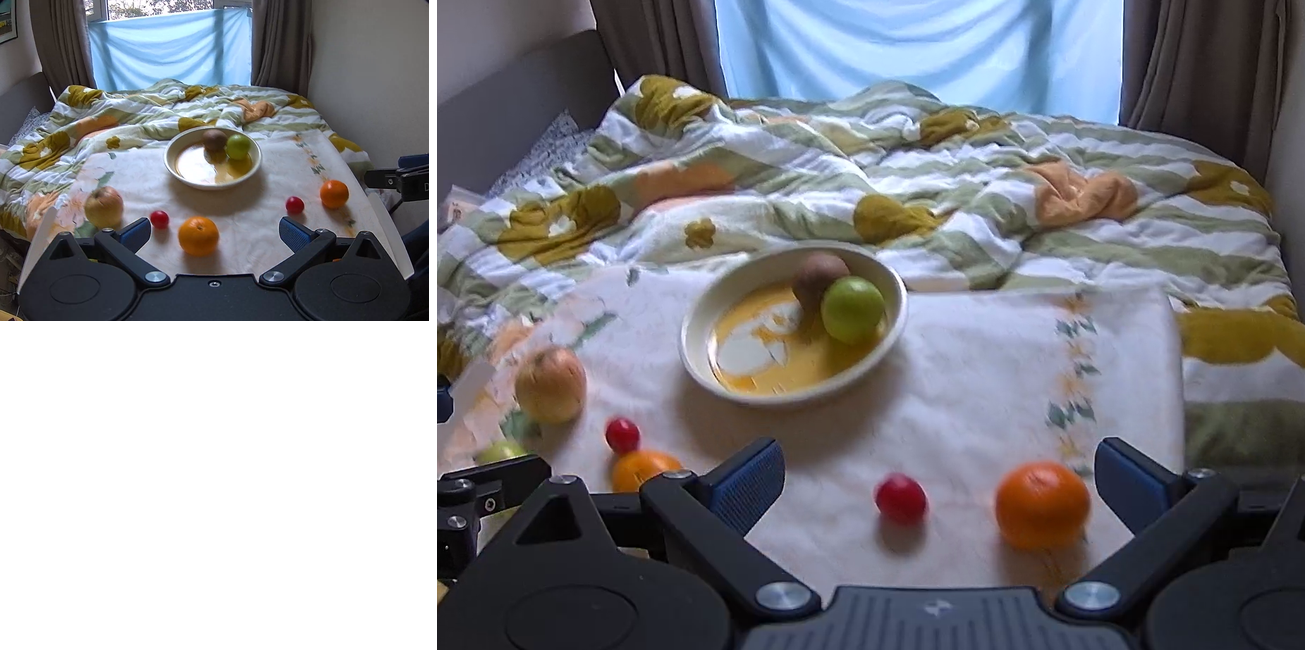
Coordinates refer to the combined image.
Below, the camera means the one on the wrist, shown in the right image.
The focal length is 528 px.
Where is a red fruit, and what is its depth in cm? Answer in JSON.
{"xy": [901, 497], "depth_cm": 30.7}
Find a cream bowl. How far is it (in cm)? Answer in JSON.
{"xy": [695, 351], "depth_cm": 40.5}
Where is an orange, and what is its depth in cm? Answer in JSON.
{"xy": [1042, 504], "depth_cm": 27.7}
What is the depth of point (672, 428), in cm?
37.2
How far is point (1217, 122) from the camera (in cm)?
120.8
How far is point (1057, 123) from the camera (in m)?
1.208
